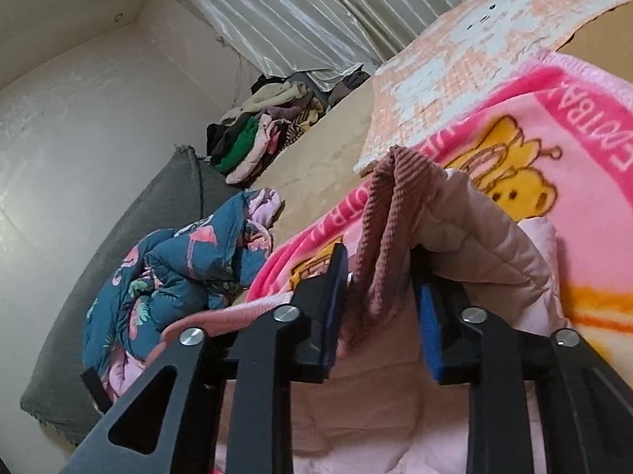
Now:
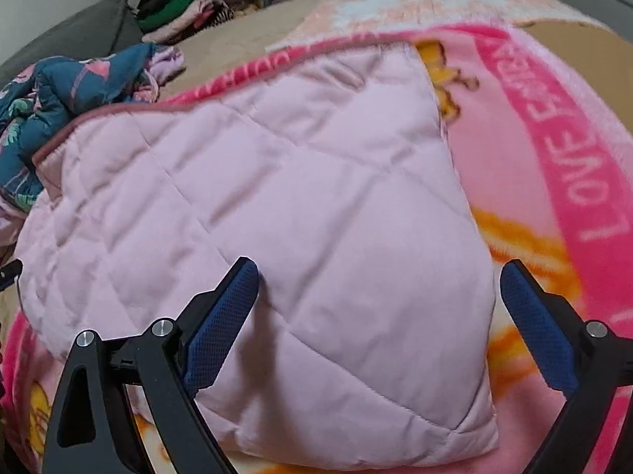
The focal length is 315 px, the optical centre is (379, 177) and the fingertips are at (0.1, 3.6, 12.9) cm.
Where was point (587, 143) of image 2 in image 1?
out of view
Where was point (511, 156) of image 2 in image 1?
[612, 222]
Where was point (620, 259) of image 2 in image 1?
out of view
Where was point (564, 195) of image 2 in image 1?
out of view
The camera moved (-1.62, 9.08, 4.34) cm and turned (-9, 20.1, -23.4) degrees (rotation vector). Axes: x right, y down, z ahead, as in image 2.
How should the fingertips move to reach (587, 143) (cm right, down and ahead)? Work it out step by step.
In image 1: out of view, so can't triangulate
Estimated depth ≈ 25.8 cm
Right of the camera ≈ 20.3 cm
Down from the camera ≈ -3.3 cm
Offset = (right, down, depth) − fingertips = (20.3, -3.3, 25.8) − (0.1, 3.6, 12.9) = (20.2, -6.9, 12.9) cm
Would the fingertips close on that exact spot? no
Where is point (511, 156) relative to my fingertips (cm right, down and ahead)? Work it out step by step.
In image 1: (612, 222)
Lens distortion: too large to triangulate
Estimated depth ≈ 27.2 cm
Right of the camera ≈ 12.2 cm
Down from the camera ≈ -2.0 cm
Offset = (right, down, depth) − fingertips = (12.2, -2.0, 27.2) − (0.1, 3.6, 12.9) = (12.1, -5.6, 14.3) cm
Would the fingertips close on that exact spot? no
